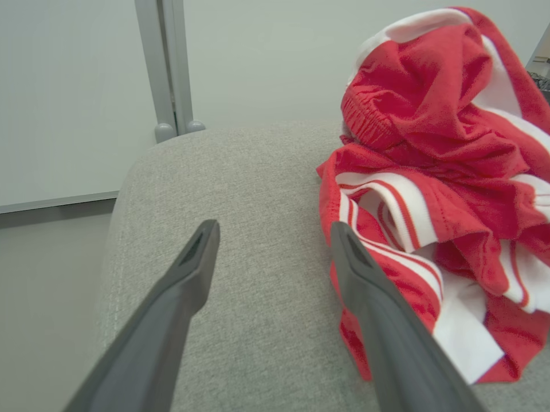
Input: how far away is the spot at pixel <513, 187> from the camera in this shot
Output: Depth: 5.3in.
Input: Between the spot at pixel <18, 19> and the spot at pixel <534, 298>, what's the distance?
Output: 26.7in or so.
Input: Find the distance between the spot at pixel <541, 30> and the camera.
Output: That's 28.9in.
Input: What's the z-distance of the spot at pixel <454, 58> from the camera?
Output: 5.9in or so.
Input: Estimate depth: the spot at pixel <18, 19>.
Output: Looks like 15.9in.
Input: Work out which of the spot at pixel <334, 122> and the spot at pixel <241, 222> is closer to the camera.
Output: The spot at pixel <241, 222> is nearer the lens.
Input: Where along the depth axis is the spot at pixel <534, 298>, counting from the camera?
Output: Estimated at 5.0in.
